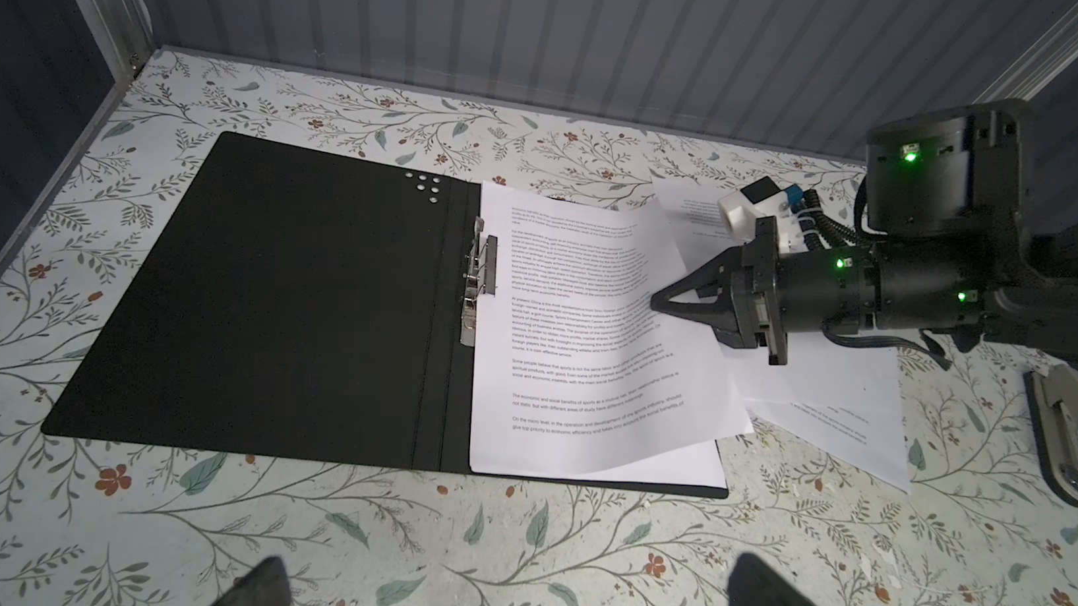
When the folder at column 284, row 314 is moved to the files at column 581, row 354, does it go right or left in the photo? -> right
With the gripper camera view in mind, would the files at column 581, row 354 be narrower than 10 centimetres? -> no
